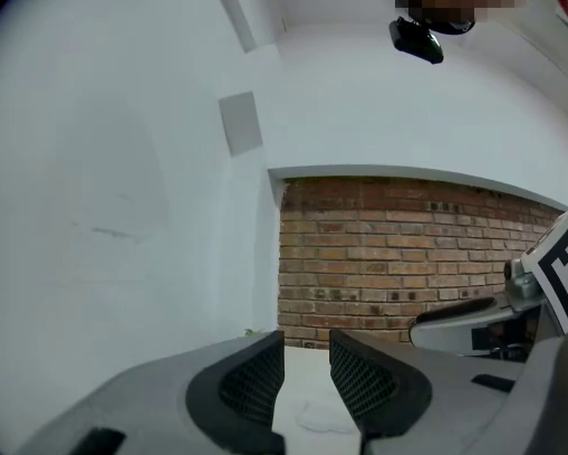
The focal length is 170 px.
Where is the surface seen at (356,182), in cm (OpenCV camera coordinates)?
(32.8, -21.3, 72.6)

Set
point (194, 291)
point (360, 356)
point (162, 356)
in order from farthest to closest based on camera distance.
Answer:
point (194, 291)
point (162, 356)
point (360, 356)

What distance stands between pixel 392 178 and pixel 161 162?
0.867m

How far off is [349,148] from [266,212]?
1.379ft

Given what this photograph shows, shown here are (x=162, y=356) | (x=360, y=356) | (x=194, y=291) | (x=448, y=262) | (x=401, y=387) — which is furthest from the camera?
(x=448, y=262)

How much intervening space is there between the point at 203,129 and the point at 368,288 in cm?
85.2

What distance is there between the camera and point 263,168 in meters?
0.657

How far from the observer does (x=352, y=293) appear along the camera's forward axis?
0.613 metres

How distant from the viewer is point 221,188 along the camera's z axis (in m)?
0.629

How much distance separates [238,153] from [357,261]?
2.176ft

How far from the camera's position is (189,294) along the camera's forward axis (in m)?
0.435

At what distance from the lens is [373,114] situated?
62.8cm

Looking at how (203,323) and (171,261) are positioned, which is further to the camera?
(203,323)

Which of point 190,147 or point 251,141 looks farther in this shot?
point 251,141

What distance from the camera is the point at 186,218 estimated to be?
1.507 ft

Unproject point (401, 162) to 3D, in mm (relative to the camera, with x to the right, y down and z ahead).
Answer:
(447, -268, 553)

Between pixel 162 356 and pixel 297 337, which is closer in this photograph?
pixel 162 356

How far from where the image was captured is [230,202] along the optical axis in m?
0.624

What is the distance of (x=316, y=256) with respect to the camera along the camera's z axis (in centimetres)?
69.0

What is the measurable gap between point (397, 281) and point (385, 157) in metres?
0.508

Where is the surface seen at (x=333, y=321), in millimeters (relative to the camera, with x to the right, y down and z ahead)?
(197, 385, 603)

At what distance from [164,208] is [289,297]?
1.823 feet

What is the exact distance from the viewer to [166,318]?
346 millimetres
